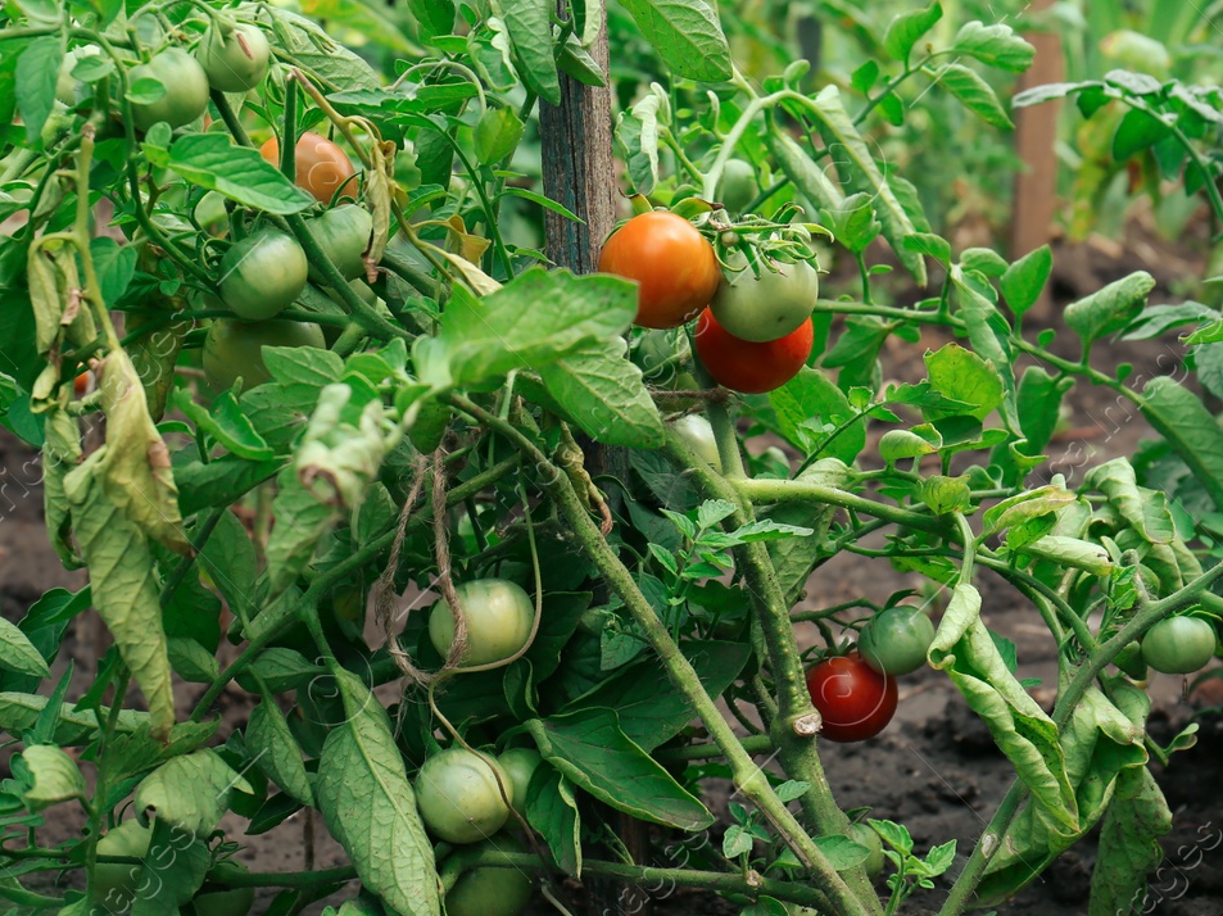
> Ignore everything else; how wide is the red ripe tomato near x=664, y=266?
52 mm
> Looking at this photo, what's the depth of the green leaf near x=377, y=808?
1035 mm
